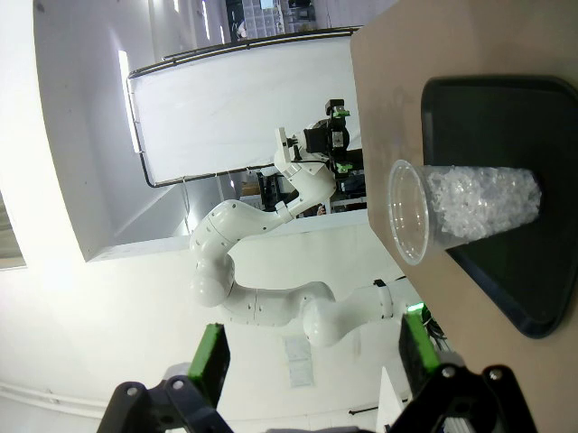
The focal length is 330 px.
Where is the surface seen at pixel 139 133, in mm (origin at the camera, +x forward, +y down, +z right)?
(2258, -731, -1173)

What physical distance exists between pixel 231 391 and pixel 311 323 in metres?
2.030

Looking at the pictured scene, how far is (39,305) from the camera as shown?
6.639 feet

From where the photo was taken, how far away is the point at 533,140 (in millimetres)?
248

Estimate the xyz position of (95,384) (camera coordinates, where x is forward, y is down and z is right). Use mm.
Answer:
(2296, 1436, -1762)

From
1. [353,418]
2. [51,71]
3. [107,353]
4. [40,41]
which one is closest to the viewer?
[40,41]

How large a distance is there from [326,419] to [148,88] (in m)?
3.198

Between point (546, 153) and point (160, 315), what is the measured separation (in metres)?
2.295

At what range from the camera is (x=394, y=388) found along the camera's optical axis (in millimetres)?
1027

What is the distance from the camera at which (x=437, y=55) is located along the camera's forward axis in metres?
0.394

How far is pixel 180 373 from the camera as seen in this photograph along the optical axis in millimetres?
107

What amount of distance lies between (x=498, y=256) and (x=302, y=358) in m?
2.257

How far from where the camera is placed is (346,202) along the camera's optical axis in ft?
9.560

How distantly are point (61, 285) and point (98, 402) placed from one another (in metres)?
1.319

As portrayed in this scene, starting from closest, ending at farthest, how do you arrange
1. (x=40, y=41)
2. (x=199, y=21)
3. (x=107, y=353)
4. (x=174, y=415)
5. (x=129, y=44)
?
(x=174, y=415) < (x=40, y=41) < (x=107, y=353) < (x=129, y=44) < (x=199, y=21)

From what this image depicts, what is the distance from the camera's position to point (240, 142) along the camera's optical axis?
7.577 ft

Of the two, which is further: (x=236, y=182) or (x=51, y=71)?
(x=236, y=182)

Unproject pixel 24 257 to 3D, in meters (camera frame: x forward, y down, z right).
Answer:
(1.898, 0.242, -2.065)

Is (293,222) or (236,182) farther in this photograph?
(236,182)

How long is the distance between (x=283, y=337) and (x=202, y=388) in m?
2.314

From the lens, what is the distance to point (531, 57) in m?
0.214

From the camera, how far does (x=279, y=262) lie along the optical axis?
1.919 meters

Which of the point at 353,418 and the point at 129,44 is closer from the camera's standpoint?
the point at 353,418
